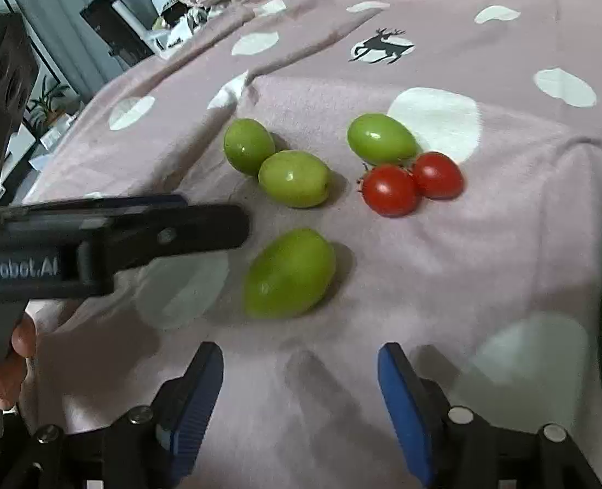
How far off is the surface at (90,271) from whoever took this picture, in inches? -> 2.9 in
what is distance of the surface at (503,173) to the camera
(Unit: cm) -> 17.2 cm
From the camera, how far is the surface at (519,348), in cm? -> 11.3 cm
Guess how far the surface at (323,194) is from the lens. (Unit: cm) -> 19.5 cm
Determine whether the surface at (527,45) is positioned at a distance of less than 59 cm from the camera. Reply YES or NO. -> YES
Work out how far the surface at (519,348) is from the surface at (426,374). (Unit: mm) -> 43 mm
